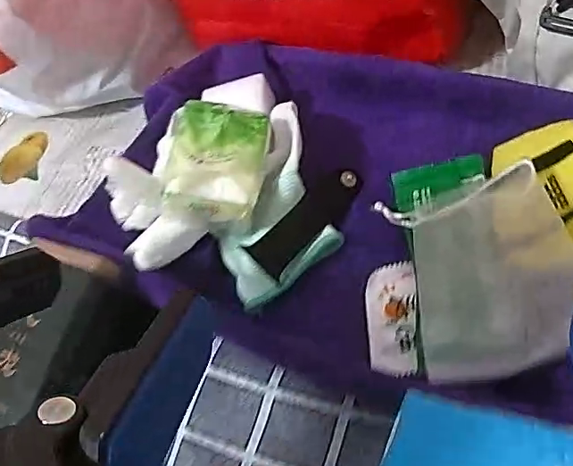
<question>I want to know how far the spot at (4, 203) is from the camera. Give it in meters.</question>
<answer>I'd say 0.463 meters.</answer>
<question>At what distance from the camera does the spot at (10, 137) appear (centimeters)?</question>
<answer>Close to 52.2 centimeters.</answer>
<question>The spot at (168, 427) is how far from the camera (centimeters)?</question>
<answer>I'd estimate 9.9 centimeters.</answer>
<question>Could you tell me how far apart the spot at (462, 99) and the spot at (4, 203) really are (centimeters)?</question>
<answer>~40.3 centimeters</answer>
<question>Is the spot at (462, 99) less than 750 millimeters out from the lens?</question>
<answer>yes</answer>
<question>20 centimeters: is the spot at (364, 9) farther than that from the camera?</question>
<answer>yes</answer>
